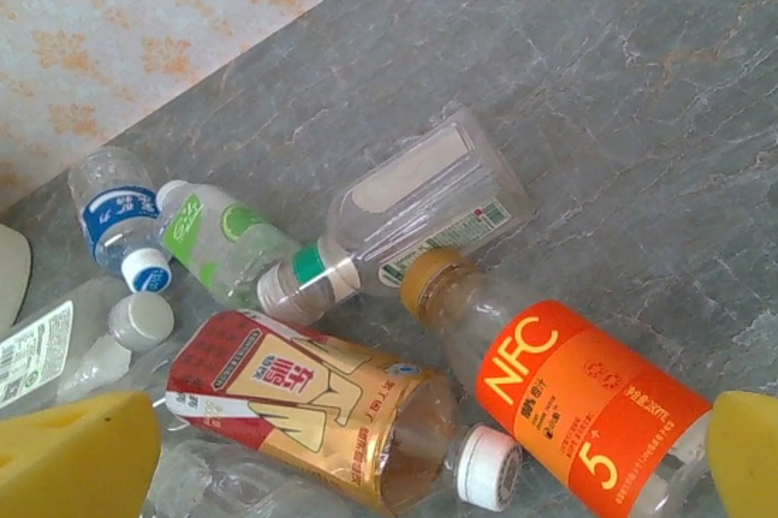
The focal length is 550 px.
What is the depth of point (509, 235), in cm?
31.4
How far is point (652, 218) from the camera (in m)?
0.279
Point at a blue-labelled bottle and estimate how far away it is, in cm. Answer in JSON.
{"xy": [111, 186], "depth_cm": 44.5}
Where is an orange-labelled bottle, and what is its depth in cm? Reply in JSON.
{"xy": [611, 425], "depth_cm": 18.9}
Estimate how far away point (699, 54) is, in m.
0.308
